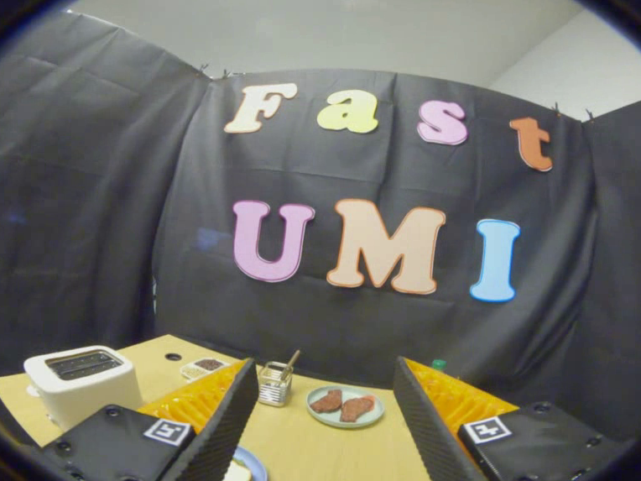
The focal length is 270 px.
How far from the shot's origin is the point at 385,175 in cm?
88.8

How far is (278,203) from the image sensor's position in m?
0.942

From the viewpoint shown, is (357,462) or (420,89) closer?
(357,462)

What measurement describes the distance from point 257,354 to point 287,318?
20.0cm

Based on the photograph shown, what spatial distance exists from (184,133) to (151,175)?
0.290m

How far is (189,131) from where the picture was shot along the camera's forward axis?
1.069m

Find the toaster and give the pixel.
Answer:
(81, 381)

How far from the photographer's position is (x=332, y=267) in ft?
2.861

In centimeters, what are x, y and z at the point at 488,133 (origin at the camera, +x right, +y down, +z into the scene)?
(62.8, -48.4, 83.0)

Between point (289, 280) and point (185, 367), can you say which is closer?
point (185, 367)

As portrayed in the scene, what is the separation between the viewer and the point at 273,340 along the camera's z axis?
879 millimetres

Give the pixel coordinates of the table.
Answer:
[326, 457]

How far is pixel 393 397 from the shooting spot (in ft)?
2.141

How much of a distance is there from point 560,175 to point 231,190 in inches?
50.86

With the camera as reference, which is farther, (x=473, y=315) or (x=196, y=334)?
(x=196, y=334)

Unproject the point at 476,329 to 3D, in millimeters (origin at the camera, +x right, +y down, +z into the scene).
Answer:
(505, 326, 748)

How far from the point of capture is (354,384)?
803 millimetres

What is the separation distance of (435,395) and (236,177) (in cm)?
103.8

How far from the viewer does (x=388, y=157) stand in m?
0.895
